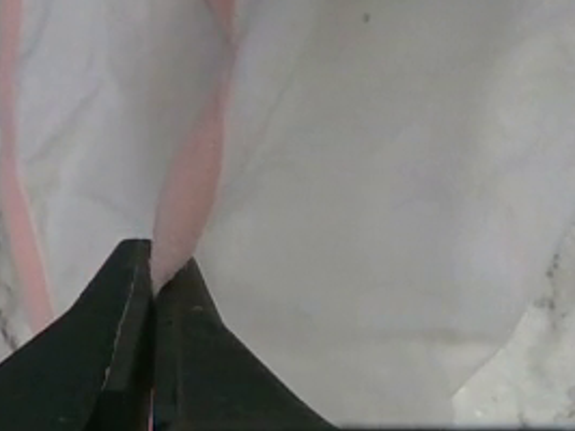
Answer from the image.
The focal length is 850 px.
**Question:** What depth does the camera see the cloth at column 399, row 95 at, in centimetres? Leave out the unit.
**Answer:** 19.4

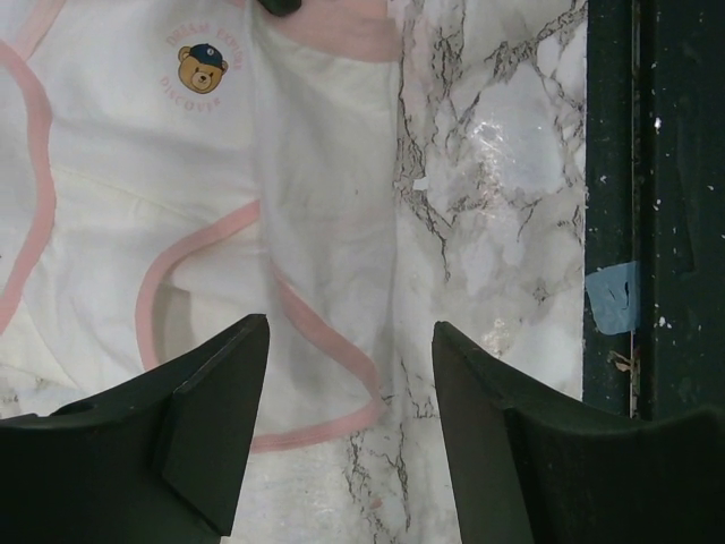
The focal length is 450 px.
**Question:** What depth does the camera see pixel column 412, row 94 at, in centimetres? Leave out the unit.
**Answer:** 19.8

